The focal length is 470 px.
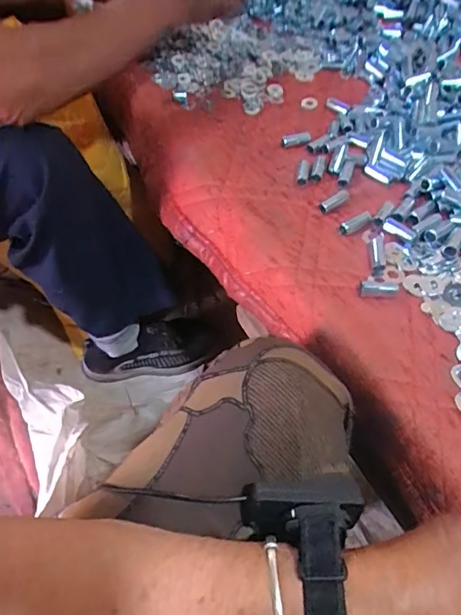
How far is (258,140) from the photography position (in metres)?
0.575

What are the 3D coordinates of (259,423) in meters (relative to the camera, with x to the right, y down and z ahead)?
(0.020, 0.079, 0.320)

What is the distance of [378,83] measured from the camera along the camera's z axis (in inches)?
24.87

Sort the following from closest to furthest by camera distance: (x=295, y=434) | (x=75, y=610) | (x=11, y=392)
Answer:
1. (x=75, y=610)
2. (x=295, y=434)
3. (x=11, y=392)

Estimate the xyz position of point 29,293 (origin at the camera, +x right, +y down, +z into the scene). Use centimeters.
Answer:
(-43.9, -3.1, 102.1)

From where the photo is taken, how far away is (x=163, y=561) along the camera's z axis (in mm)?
269

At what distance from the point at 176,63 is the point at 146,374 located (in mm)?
535

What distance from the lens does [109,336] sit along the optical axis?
0.807 m

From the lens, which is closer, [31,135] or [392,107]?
[31,135]

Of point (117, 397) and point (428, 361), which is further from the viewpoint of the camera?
point (117, 397)

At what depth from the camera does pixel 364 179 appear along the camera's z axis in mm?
517

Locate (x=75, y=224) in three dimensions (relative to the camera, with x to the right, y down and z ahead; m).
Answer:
(-0.180, -0.097, 0.545)

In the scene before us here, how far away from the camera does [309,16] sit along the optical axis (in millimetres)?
729

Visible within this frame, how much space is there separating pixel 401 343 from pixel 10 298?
0.875 meters

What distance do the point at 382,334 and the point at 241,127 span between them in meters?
0.325

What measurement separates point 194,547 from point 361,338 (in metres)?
0.220

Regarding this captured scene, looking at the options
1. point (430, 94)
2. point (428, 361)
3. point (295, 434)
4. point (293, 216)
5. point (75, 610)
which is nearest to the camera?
point (75, 610)

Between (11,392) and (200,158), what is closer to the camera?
(200,158)

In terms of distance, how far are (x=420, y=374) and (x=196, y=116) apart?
1.411ft

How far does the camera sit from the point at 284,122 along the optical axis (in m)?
0.592

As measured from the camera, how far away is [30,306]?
973mm

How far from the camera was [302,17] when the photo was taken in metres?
0.730

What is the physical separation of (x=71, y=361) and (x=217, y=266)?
0.513 m
